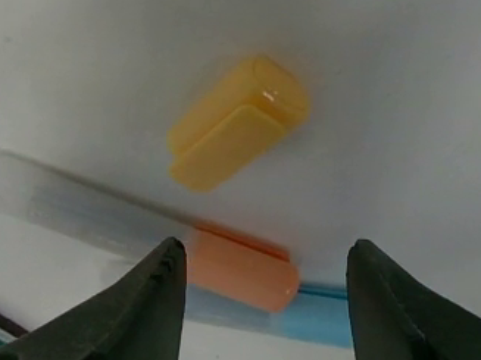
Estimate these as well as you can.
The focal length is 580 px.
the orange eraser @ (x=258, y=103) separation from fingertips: 37 millimetres
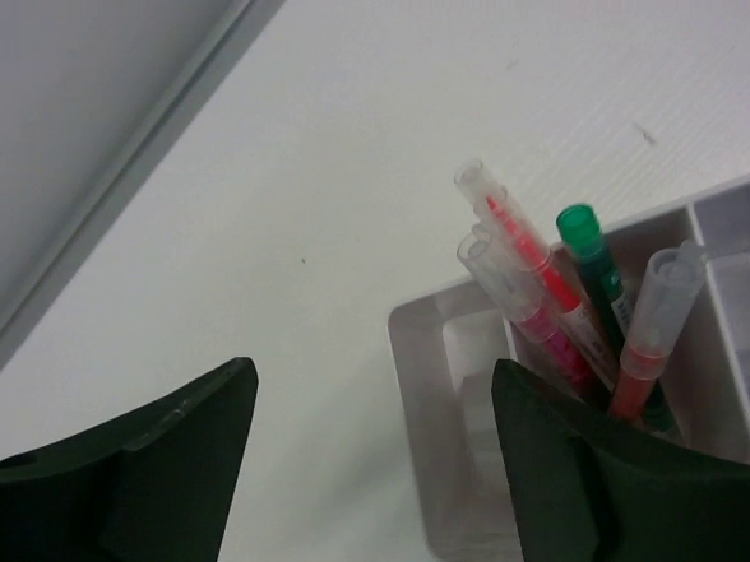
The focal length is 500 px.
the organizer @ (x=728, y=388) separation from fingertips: 91 millimetres
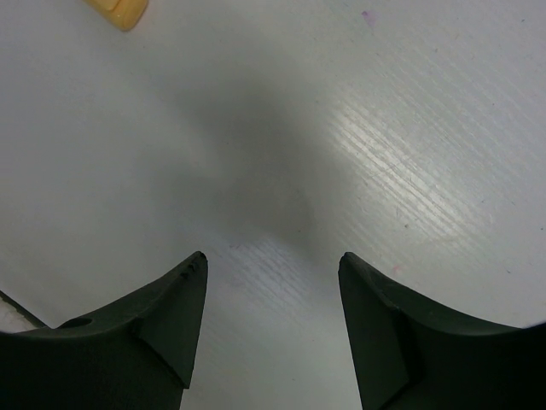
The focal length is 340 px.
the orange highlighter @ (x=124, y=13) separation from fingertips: 137 millimetres
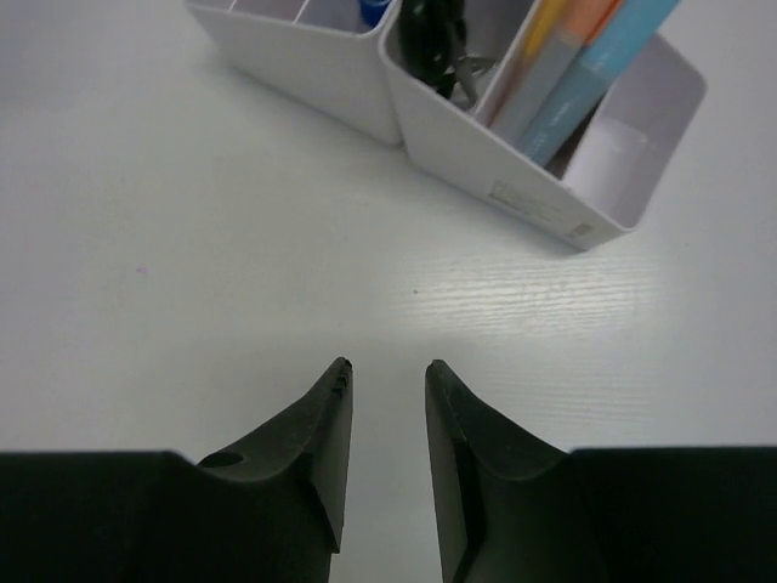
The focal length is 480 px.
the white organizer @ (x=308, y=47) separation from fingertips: 178 millimetres
